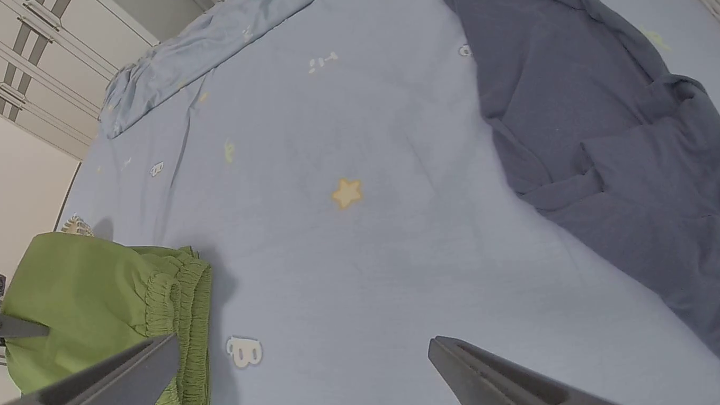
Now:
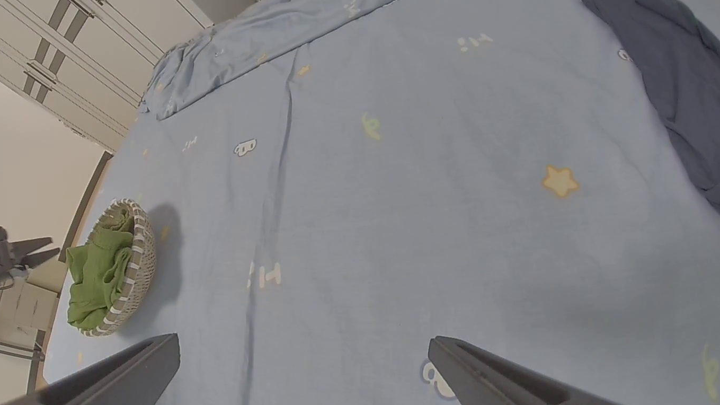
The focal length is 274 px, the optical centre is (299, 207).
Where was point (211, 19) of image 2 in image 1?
[156, 38]
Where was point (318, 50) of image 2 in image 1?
[218, 76]
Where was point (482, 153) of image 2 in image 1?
[292, 172]
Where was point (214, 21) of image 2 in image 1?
[159, 40]
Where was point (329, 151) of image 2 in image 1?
[201, 173]
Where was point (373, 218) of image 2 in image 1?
[214, 229]
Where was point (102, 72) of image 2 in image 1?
[66, 91]
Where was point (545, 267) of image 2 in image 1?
[315, 271]
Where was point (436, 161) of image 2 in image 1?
[260, 180]
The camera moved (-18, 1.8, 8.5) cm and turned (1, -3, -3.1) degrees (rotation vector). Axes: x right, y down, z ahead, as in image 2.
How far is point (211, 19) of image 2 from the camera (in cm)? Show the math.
Match in image 1: (156, 38)
Lens distortion: too large to triangulate
Depth ~ 103.8 cm
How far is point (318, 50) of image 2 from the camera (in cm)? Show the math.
Match in image 1: (218, 76)
Lens distortion: too large to triangulate
Depth ~ 51.6 cm
